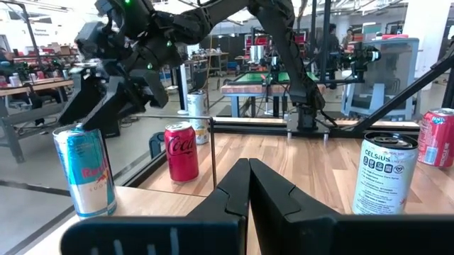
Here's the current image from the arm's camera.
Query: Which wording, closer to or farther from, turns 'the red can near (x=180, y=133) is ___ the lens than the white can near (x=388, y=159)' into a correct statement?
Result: farther from
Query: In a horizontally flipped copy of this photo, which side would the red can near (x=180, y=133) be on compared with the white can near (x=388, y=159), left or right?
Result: right
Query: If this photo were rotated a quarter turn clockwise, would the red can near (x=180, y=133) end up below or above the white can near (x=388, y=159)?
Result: above
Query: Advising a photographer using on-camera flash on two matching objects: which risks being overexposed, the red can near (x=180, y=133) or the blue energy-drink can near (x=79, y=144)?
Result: the blue energy-drink can
